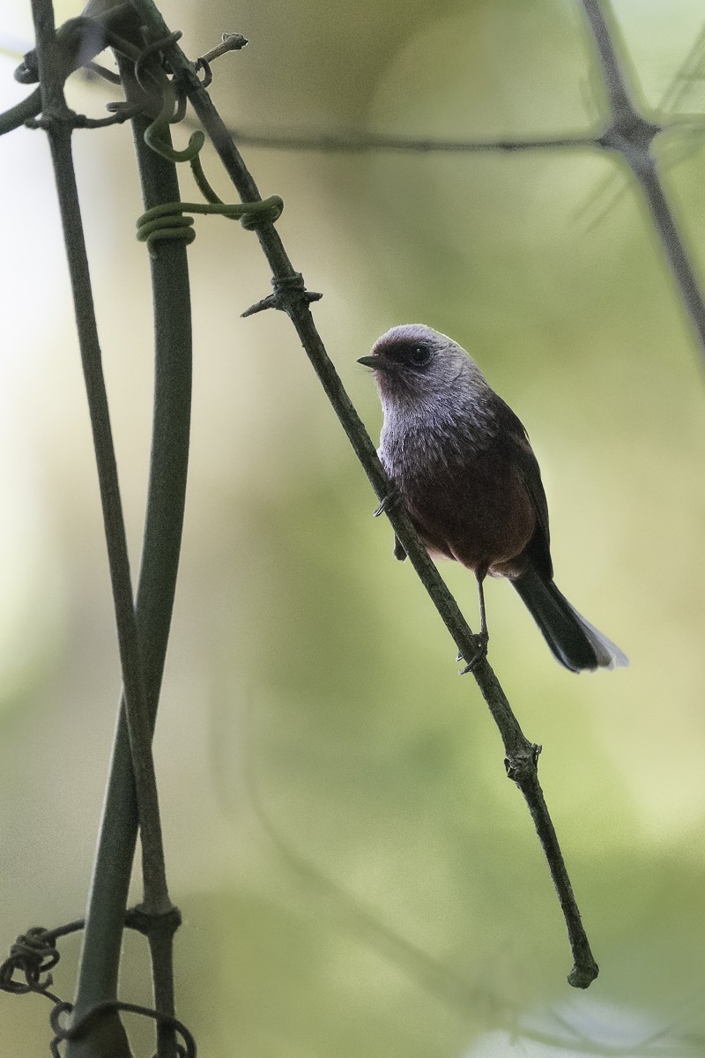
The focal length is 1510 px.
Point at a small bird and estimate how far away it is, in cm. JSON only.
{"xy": [472, 482], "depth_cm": 47.6}
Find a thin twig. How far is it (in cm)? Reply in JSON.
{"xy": [403, 144], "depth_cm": 55.0}
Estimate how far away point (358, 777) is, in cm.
58.2
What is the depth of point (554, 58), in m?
0.598
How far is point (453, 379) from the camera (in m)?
0.476
